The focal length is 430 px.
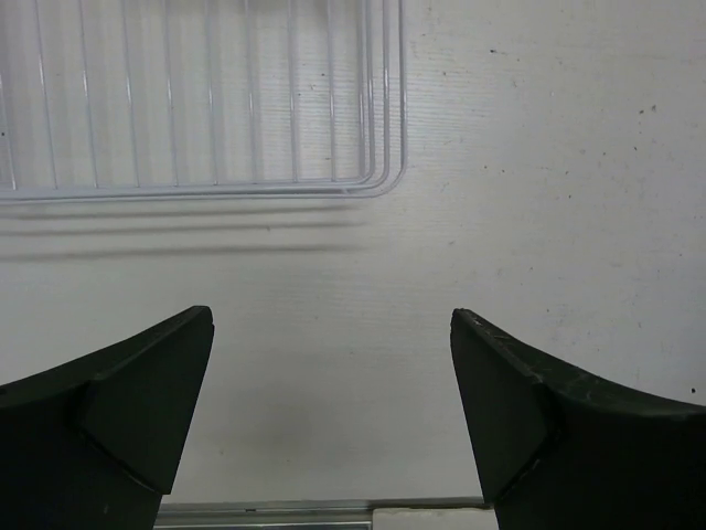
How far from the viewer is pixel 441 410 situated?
14.73 inches

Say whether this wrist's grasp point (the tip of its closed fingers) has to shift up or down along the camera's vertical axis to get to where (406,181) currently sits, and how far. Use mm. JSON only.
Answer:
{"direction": "up", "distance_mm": 88}

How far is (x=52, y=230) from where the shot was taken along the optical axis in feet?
1.135

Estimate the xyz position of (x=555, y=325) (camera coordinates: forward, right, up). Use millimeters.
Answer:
(371, 182, -48)

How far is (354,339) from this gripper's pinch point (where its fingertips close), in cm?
21.9

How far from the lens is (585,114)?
0.356m

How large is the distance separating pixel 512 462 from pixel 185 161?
12.84 inches

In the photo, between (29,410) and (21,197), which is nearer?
(29,410)

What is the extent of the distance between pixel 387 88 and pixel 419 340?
0.684 feet

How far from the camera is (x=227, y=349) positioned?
36.1cm

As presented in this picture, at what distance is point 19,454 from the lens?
2.54 inches

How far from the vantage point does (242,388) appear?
364 millimetres

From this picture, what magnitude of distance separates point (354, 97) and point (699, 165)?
29.9 centimetres

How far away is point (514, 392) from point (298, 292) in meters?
0.278

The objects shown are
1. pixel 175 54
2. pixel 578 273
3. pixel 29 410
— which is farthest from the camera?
pixel 578 273

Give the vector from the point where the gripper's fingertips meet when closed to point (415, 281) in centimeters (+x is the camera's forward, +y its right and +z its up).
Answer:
(21.3, 6.4, 0.7)

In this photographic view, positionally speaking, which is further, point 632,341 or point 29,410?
point 632,341

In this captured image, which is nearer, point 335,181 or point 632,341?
point 335,181

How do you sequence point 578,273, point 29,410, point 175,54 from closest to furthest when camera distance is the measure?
point 29,410 → point 175,54 → point 578,273

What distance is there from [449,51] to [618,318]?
0.268 meters

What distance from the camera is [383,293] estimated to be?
0.362 metres

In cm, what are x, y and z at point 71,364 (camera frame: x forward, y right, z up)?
(9.4, -6.0, -2.1)

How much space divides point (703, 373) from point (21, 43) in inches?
24.86

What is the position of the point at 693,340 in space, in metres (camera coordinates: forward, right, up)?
(0.379, 0.309, -0.063)

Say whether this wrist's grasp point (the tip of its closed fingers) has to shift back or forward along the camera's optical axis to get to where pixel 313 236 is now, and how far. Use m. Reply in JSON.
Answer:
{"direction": "forward", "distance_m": 0.206}

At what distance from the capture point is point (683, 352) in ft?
1.245

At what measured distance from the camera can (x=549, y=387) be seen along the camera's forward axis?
8.0 centimetres
